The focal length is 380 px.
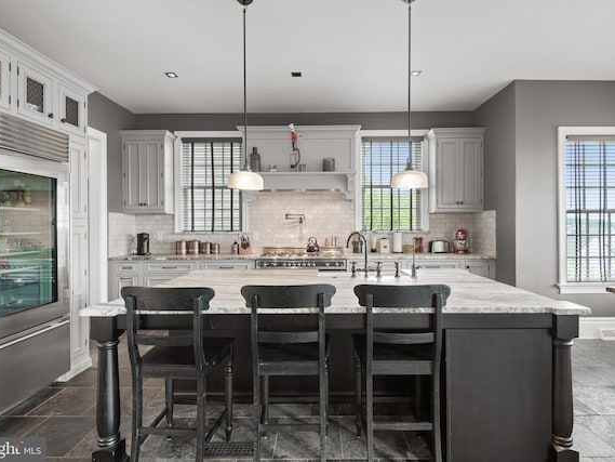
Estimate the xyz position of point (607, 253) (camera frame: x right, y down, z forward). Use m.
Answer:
(3.51, 0.27, 4.32)

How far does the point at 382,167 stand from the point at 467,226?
1521 mm

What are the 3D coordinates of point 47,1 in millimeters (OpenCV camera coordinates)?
(-1870, -1646, 2758)

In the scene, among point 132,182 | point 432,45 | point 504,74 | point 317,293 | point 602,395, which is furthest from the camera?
point 132,182

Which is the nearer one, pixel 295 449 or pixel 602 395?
pixel 295 449

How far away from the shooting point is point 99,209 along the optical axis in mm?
4674

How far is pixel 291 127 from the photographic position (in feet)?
15.9

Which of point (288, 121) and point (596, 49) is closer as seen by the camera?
point (596, 49)

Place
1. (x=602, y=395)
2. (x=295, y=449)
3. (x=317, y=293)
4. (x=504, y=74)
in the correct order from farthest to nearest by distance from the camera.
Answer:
(x=504, y=74)
(x=602, y=395)
(x=295, y=449)
(x=317, y=293)

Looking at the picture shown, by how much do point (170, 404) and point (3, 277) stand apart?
1.57 meters

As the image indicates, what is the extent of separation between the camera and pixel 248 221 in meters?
5.52

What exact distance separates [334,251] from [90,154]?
10.9 ft

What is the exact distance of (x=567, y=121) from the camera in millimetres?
4225

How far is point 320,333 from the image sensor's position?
6.33 ft

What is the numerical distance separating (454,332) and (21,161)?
128 inches

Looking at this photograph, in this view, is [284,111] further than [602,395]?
Yes

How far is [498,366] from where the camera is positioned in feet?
6.54

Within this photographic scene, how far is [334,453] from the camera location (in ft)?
7.20

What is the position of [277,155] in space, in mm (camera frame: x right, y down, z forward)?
(-411, -1034, 5172)

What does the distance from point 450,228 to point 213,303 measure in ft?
14.2

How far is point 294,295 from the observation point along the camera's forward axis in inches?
74.9

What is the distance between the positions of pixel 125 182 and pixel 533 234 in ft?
16.9

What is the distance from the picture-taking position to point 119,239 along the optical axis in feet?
16.8
